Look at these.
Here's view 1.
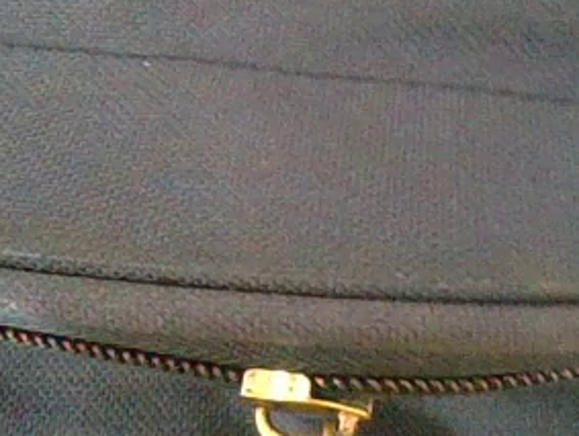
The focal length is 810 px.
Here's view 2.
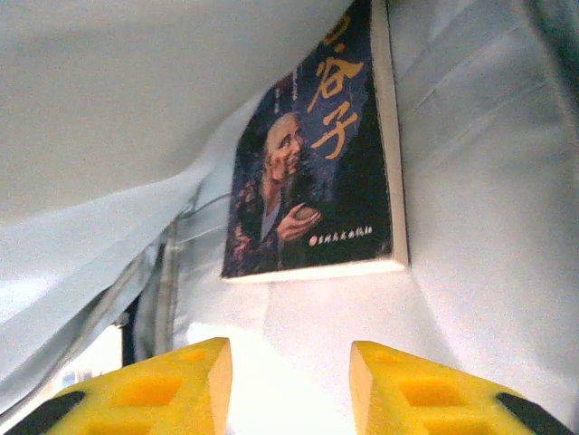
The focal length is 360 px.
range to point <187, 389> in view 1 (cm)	10.4
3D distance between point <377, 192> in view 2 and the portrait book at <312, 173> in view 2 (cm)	5.1
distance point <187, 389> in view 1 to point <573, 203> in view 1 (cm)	5.3
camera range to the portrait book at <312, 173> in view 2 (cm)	22.0
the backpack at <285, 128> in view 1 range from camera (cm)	9.7
